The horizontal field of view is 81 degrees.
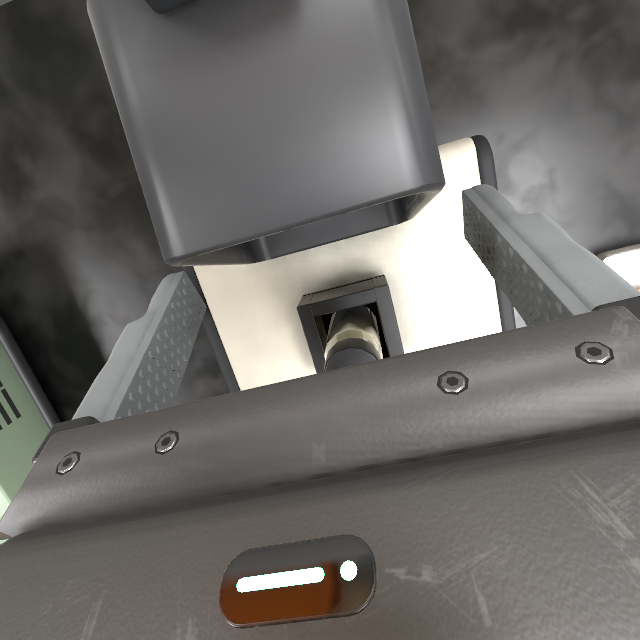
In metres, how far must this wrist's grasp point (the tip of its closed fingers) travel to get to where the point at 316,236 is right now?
0.041

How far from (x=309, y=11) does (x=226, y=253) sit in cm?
8.8

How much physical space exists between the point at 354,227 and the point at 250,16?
10.3 centimetres

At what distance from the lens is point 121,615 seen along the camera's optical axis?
4.6 cm

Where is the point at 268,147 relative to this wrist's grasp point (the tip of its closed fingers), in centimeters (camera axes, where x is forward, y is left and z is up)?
(-5.4, 1.4, 1.8)

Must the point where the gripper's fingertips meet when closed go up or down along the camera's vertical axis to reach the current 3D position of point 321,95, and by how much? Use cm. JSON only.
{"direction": "up", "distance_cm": 2.9}

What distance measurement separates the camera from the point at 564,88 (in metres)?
0.235

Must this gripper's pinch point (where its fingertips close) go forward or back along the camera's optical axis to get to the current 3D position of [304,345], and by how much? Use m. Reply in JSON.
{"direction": "forward", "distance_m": 0.074}

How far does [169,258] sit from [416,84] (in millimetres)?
80

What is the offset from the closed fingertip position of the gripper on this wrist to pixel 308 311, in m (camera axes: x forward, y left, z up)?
(0.041, 0.007, -0.022)

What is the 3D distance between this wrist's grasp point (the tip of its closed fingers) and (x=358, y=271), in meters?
0.061

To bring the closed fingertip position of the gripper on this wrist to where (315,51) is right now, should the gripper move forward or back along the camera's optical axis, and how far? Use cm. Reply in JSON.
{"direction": "back", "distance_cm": 5.9}

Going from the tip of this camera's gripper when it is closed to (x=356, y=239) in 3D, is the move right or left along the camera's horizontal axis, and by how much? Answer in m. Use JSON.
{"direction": "right", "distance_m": 0.019}

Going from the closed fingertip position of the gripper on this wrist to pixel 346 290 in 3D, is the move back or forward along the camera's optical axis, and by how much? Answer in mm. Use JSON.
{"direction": "forward", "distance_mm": 45}

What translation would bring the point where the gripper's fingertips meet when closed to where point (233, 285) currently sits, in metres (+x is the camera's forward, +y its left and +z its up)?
(0.066, 0.051, -0.007)

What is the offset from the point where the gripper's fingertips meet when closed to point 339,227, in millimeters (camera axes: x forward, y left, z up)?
(36, -9, 19)

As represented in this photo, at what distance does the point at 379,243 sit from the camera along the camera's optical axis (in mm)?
202

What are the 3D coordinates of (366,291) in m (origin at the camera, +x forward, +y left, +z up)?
(0.186, -0.023, 0.014)

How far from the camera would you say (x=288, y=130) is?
0.095 meters

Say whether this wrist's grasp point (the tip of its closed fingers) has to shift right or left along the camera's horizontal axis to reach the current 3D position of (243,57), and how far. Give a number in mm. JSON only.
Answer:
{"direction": "left", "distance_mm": 20}
